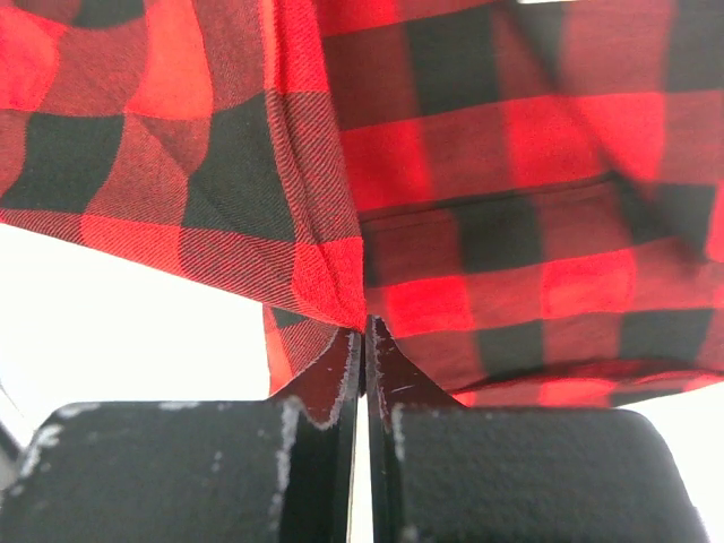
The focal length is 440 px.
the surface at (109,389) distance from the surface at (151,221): 5.6 inches
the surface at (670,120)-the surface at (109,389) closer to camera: The surface at (670,120)
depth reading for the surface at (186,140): 7.2 inches
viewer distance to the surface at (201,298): 9.3 inches
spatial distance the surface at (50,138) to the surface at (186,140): 2.6 inches
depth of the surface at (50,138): 7.6 inches
